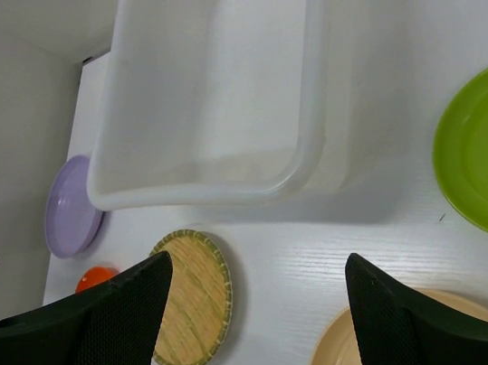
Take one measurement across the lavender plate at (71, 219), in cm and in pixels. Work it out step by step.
True size ≈ 19.8 cm
Edge pixels: (73, 157), (73, 255)
Size in pixels = 255 - 157 = 98 px
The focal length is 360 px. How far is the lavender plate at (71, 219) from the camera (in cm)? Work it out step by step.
Depth = focal length × true size / size in pixels = 360 × 19.8 / 98 = 72.7 cm
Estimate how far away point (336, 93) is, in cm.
38.2
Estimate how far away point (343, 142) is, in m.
0.369
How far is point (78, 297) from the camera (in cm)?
9.4
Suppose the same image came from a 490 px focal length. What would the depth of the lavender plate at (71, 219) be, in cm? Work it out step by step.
Depth = focal length × true size / size in pixels = 490 × 19.8 / 98 = 99.0 cm
